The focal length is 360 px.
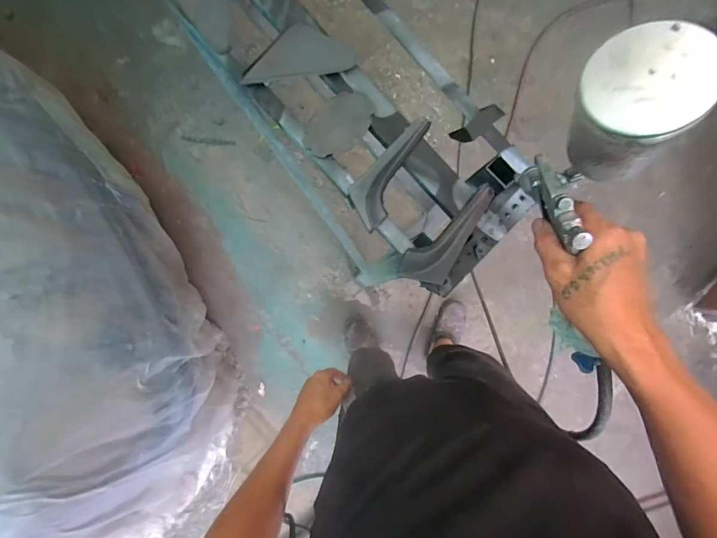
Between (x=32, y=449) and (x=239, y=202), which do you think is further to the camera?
(x=239, y=202)

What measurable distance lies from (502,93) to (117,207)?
1.286 m

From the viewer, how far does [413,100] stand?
51.01 inches

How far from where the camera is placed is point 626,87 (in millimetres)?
235

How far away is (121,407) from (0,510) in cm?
19.7

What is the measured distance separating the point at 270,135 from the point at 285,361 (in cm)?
82.8

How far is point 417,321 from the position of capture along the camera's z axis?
1.289 meters

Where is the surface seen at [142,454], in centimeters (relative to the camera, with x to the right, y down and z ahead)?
(-44.7, 38.5, 73.9)

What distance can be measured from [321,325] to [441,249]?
0.800m

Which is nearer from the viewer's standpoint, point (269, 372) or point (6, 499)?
point (6, 499)

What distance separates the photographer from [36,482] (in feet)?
1.865

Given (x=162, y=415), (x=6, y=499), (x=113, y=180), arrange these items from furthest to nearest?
(x=113, y=180) > (x=162, y=415) > (x=6, y=499)

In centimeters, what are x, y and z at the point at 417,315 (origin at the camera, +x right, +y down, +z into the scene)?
(21.3, 16.7, 127.8)

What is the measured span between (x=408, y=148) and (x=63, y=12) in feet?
4.437

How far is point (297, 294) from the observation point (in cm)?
129.2

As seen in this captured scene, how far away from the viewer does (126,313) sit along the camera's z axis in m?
0.717

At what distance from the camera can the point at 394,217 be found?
134.4cm

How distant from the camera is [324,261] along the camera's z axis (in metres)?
1.280

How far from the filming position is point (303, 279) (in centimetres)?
129.0

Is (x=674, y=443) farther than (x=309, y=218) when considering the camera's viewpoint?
No

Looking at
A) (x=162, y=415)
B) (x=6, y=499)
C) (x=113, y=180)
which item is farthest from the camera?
(x=113, y=180)

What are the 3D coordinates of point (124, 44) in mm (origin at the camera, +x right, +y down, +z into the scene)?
(-784, -753, 1195)

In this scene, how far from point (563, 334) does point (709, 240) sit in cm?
140.4
